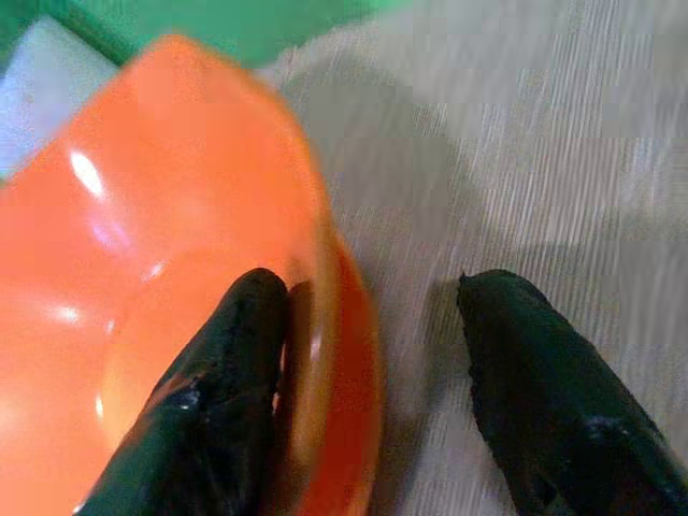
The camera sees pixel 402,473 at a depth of 10cm.
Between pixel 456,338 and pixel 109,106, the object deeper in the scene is pixel 109,106.
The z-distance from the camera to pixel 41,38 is 26cm.
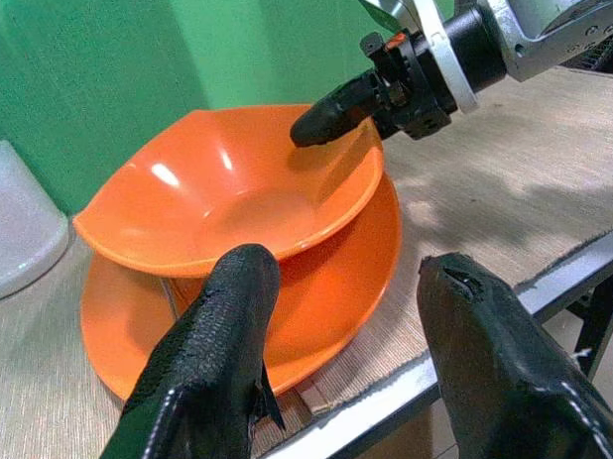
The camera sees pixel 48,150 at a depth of 37cm.
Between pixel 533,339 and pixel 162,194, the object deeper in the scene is pixel 162,194.
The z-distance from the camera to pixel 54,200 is 39cm.
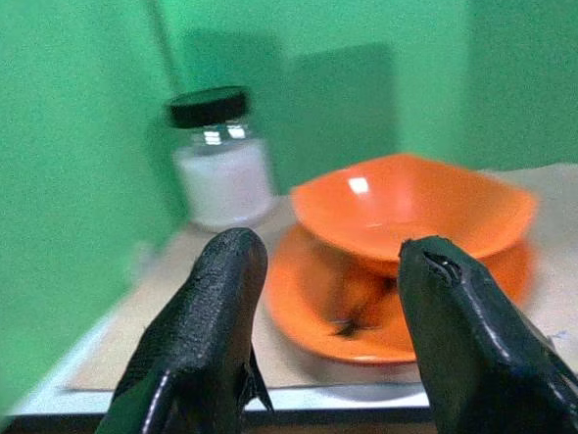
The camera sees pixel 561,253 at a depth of 35cm.
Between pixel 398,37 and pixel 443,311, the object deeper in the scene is pixel 398,37.
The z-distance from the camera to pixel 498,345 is 6cm.
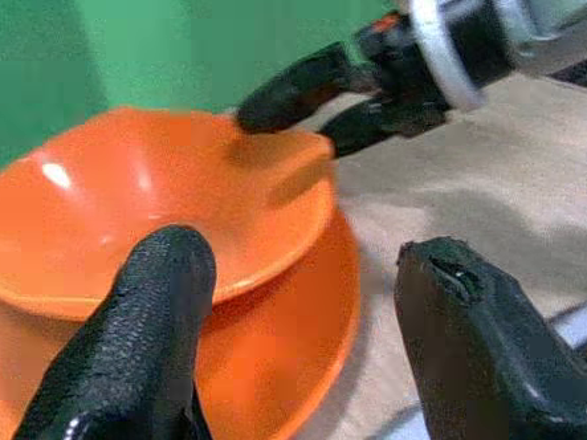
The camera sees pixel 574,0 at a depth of 21cm.
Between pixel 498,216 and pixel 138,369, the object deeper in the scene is pixel 498,216.
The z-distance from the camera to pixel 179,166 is 34cm.
